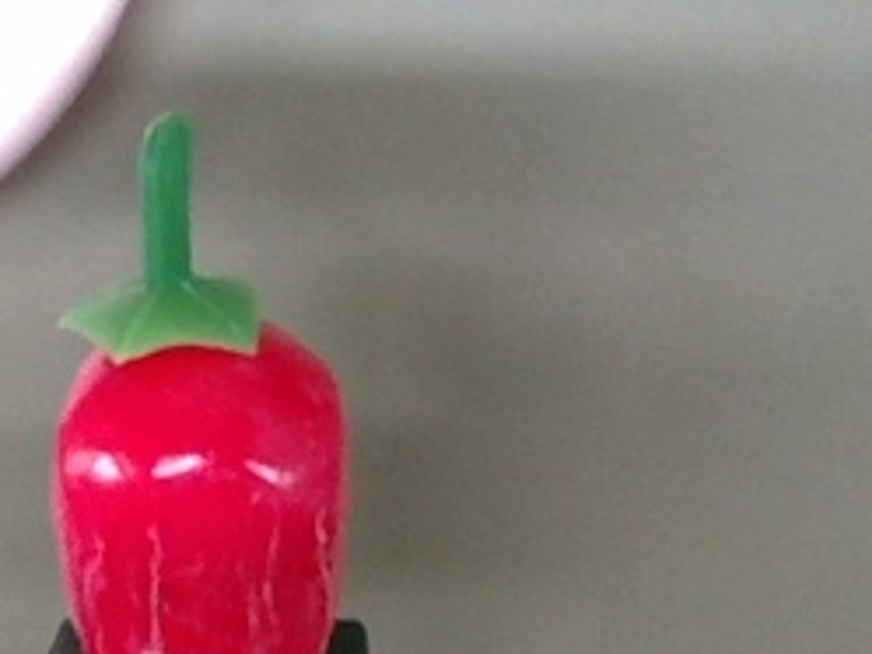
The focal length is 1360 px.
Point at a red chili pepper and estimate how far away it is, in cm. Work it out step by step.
Location: (201, 431)
Edge pixels: (64, 563), (337, 563)
Span in pixels = 337 - 64 = 273 px
Physical span ≈ 2.7 cm
Depth = focal length × physical span / span in pixels = 1360 × 2.7 / 273 = 13.5 cm
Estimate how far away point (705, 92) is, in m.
0.266
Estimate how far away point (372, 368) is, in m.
0.282
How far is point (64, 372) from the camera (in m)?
0.287
